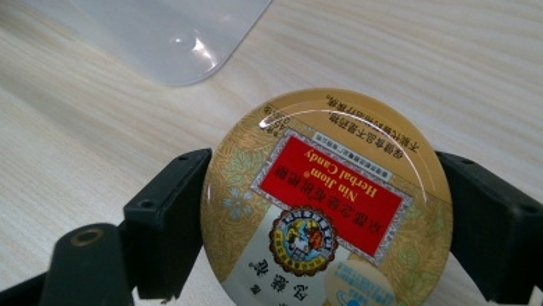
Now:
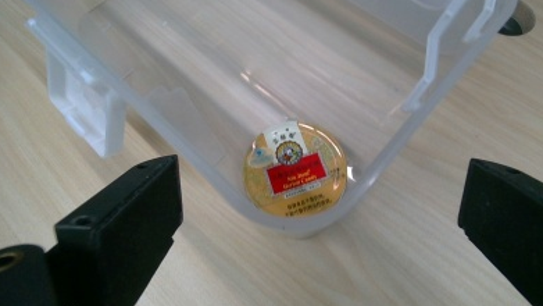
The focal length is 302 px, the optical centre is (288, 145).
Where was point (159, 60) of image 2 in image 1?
out of view
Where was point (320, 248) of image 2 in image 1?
[217, 91]
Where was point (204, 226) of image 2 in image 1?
[67, 95]
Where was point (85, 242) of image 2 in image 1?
on the gripper
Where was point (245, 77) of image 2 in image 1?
out of view
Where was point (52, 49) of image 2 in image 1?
out of view
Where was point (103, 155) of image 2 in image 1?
out of view
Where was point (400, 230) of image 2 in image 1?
[318, 52]
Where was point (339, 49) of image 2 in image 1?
out of view
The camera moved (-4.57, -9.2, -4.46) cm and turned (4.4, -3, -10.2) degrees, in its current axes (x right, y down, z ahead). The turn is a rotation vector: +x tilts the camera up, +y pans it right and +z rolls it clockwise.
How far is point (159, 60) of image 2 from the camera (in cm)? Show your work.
Same point in image 1: out of view, so can't triangulate
Depth by eye ≈ 27.1 cm
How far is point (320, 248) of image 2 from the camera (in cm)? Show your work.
Same point in image 1: (217, 91)
Lens distortion: small
Without the rotation = (217, 91) rotated by (-4.4, 3, 10.2) degrees = (243, 105)
Parallax in y = 105 − 248 = -143 px
Pixels from centre = 105 − 145 = -40 px
Depth = (focal length × move down − pixels from centre × move ahead) ÷ parallax = (302 × (-9.2) − (-40) × (-4.46)) ÷ (-143) = (-2778.4 − 178.4) ÷ (-143) = -2956.8 ÷ (-143) = 20.7 cm
